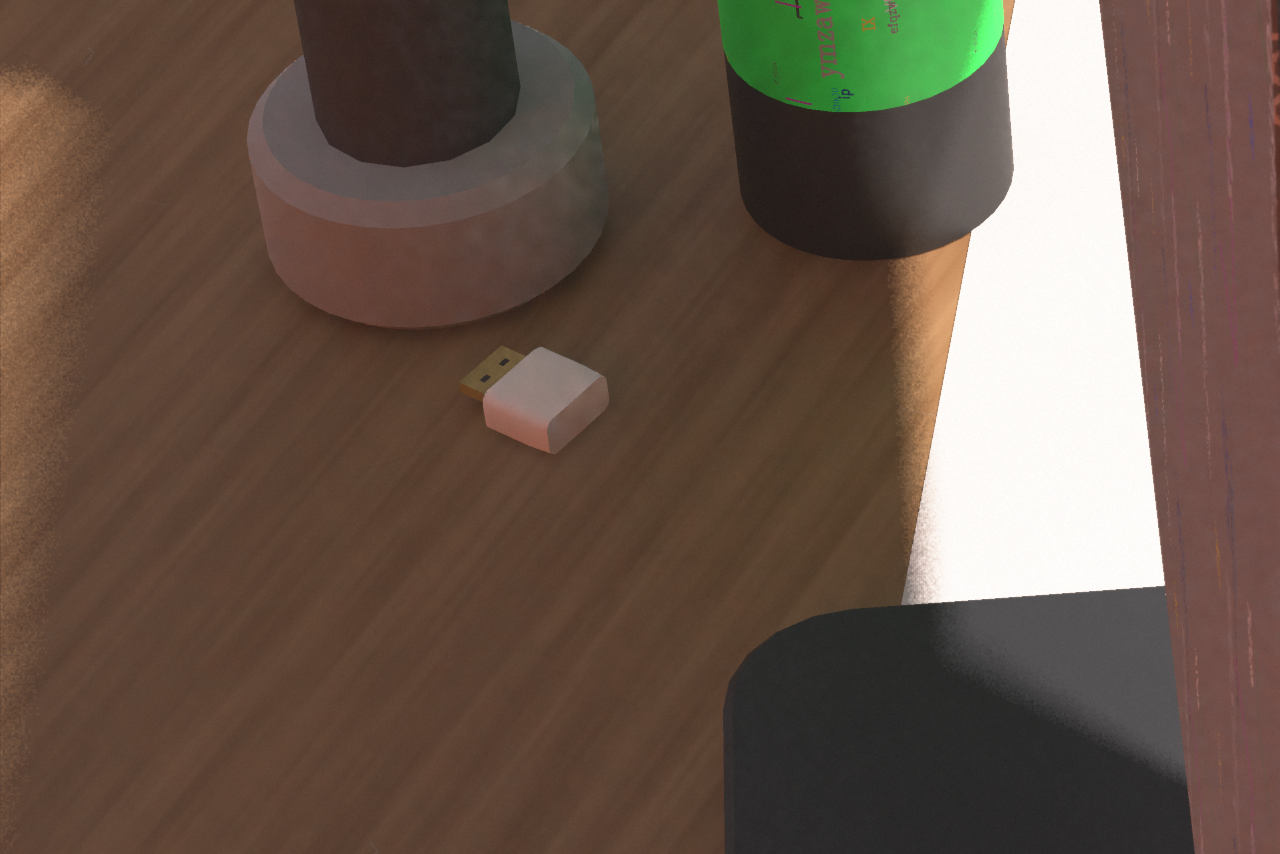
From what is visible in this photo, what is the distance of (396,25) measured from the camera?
1.021 meters

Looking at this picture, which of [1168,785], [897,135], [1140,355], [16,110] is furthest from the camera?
[16,110]

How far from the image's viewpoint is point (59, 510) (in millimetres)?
1027

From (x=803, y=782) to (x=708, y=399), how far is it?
0.417ft

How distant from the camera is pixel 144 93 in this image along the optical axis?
113.4 cm

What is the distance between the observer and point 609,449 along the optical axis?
1.023 metres

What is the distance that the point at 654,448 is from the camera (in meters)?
1.022

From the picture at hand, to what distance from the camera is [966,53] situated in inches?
40.74

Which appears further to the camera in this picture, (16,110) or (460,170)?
(16,110)

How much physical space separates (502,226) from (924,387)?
0.095 meters

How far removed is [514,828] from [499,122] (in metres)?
0.177

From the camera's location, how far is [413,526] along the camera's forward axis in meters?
1.011

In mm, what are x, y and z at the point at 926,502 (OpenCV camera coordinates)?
(58, 15, 999)

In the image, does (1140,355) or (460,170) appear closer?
(1140,355)

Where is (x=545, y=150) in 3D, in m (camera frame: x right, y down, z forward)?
(-0.020, -0.058, 1.045)

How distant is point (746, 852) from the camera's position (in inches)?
36.08

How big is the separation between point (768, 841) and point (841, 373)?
0.480ft
